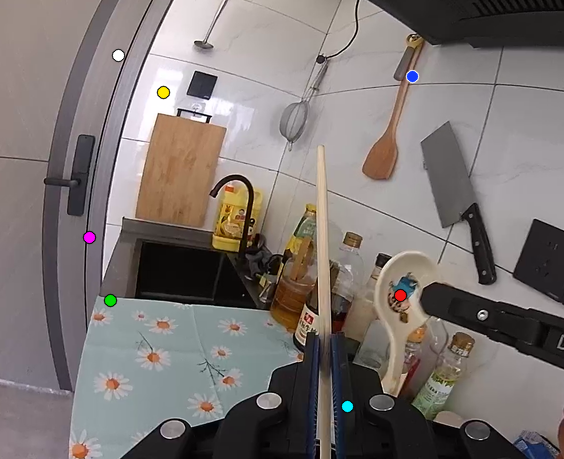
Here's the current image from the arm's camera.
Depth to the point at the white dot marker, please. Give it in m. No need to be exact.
0.84m

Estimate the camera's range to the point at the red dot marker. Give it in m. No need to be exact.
0.16m

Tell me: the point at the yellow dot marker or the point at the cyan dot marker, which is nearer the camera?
The point at the cyan dot marker

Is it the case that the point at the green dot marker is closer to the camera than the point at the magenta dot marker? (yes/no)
Yes

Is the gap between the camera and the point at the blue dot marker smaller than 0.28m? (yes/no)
No

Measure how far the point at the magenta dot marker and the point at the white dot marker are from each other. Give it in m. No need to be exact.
0.65m

